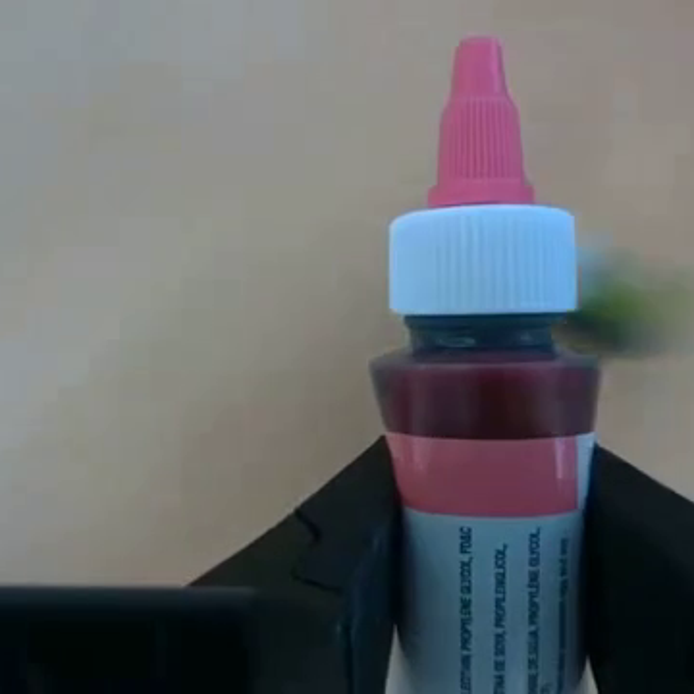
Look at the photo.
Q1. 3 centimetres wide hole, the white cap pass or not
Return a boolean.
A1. True

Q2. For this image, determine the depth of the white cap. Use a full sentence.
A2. Looking through the camera, the white cap is about 8 centimetres away.

